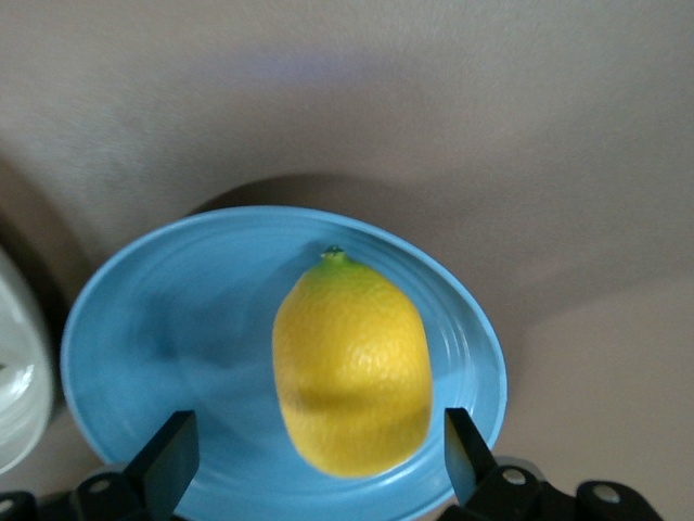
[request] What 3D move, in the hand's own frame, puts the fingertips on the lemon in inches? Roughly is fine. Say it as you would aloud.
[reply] Zero inches right, one inch up and one inch back
